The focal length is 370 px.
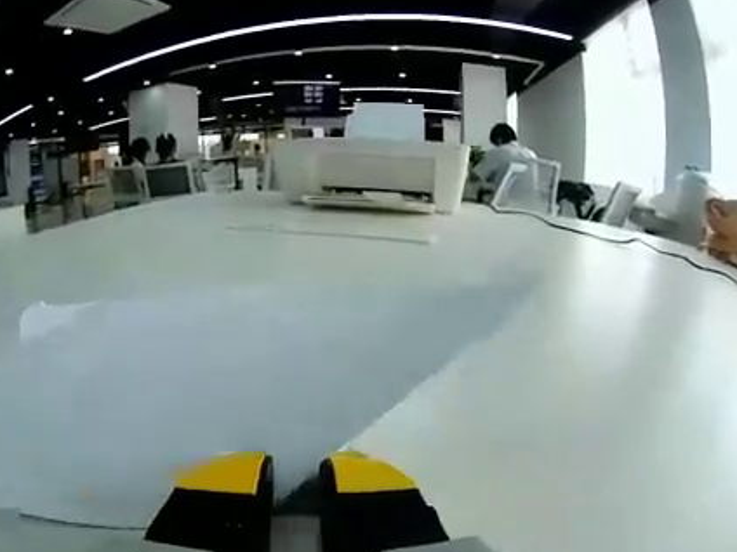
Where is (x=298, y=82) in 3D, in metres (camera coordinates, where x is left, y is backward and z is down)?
(0.553, -2.899, -1.740)

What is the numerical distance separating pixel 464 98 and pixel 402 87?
1.188m

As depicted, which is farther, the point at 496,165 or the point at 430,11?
the point at 430,11

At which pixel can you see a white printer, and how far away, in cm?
[372,172], 77.3 cm

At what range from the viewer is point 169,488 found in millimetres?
92

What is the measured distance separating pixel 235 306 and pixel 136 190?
3509 mm

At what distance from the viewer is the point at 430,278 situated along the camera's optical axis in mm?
332

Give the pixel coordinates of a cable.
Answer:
(677, 259)

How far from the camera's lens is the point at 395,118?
974 millimetres

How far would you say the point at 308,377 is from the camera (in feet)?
0.554

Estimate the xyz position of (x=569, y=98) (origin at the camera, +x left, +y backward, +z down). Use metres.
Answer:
(-2.838, -3.988, -2.361)

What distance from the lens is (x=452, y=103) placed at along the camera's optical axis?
18.515 feet

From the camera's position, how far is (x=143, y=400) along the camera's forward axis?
133mm

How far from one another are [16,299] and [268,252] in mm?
276

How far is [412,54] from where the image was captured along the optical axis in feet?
16.202

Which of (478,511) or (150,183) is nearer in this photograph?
(478,511)

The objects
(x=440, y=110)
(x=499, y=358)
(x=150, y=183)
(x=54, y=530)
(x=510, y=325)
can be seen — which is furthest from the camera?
(x=440, y=110)

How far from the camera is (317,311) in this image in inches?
9.79

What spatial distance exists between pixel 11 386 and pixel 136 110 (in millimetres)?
7259

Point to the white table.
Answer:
(607, 389)

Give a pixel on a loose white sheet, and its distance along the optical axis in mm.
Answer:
[242,372], 167 mm
